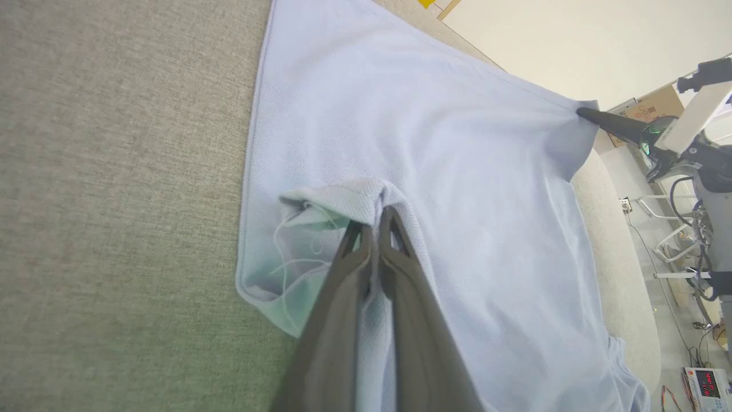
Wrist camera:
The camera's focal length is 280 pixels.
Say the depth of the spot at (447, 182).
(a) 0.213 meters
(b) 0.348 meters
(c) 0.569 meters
(a)
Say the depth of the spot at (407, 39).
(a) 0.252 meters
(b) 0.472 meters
(a)
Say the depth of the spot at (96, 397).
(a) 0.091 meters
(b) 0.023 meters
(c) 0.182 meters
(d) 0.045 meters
(a)
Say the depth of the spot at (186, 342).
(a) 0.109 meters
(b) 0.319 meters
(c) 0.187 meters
(a)
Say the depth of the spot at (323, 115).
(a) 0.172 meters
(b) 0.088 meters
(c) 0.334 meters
(a)
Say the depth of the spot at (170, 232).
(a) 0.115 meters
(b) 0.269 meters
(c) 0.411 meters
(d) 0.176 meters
(a)
